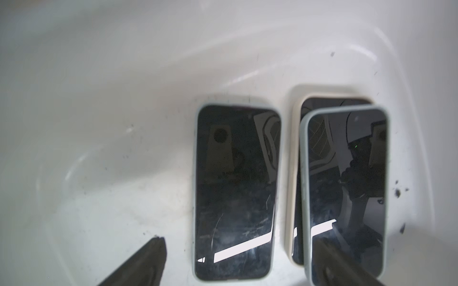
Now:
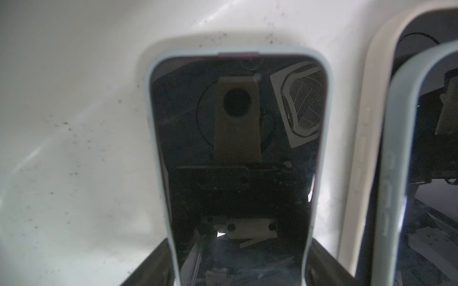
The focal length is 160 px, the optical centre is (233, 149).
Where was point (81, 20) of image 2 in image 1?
[161, 79]
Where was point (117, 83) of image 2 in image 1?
[171, 108]
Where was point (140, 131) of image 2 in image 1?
[177, 134]
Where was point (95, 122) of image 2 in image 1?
[153, 127]
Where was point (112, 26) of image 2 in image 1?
[175, 83]
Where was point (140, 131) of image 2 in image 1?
[176, 134]
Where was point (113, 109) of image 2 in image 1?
[165, 121]
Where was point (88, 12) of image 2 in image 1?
[165, 76]
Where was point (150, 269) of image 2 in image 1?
on the gripper
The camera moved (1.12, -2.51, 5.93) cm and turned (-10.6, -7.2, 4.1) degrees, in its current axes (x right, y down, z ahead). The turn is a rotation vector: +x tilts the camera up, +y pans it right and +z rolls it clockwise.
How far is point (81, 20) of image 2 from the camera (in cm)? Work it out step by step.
In image 1: (161, 79)
Lens distortion: small, but non-square pixels can throw off triangulation
Estimated depth ≈ 5.9 cm
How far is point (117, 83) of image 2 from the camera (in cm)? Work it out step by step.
In image 1: (171, 108)
Lens distortion: small
Corrected for the turn = (171, 108) rotated by (10.6, 7.2, -4.1) degrees = (186, 81)
Disparity in x = 186 - 117 = 69 px
Pixels from centre = 186 - 233 = -47 px
Depth = (focal length × move right - pixels from centre × move ahead) / disparity = (160 × 1.12 - (-47) × 5.93) / 69 = (179.2 - (-278.71)) / 69 = 457.91 / 69 = 6.6 cm
